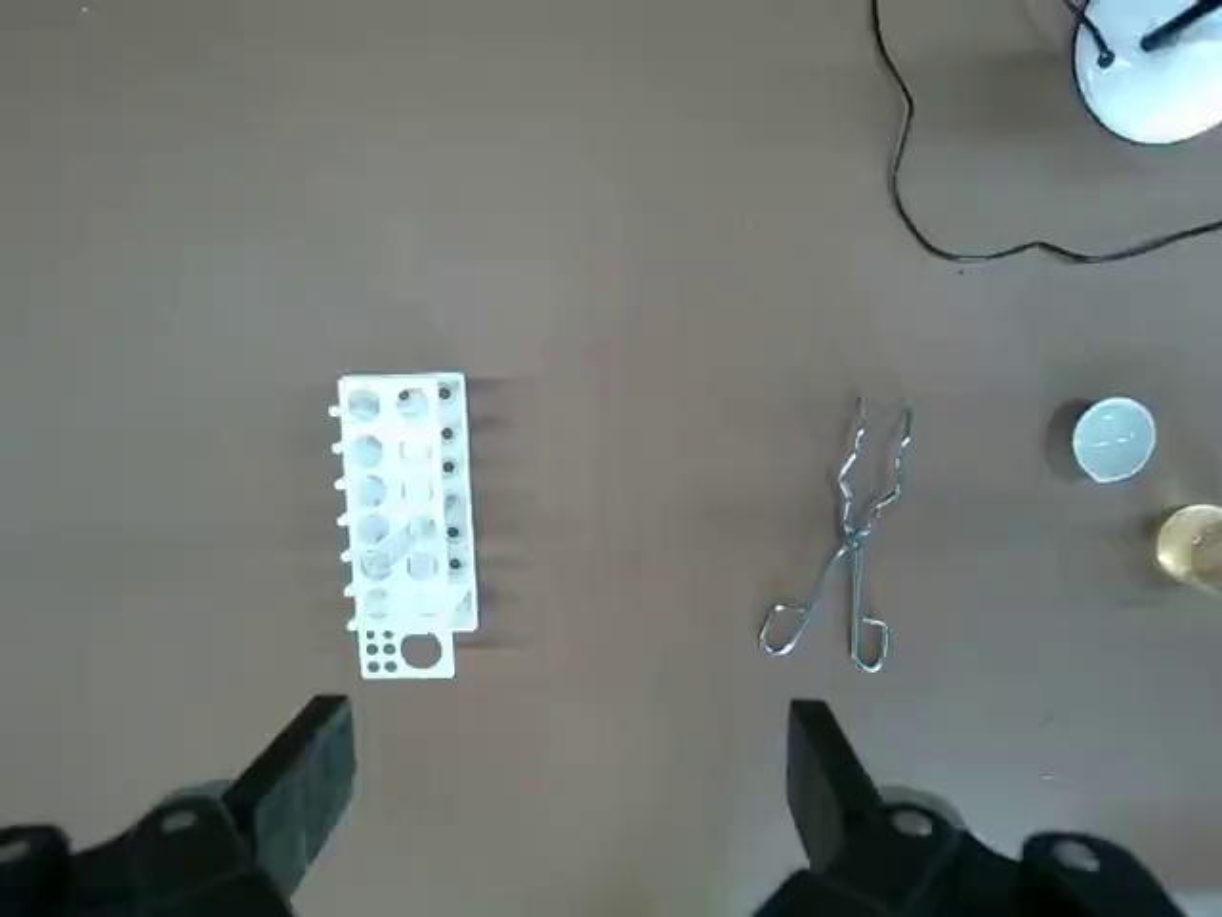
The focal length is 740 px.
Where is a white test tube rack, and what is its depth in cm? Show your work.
Pixel: (407, 526)
Edges: (398, 374), (413, 677)
Size in pixels = √((413 - 398)² + (677 - 374)²) = 303 px
True size ≈ 22.1 cm
Distance from the camera = focal length × true size / size in pixels = 740 × 22.1 / 303 = 54.0 cm
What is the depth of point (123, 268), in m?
0.595
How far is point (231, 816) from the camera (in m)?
0.103
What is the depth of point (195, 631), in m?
0.647
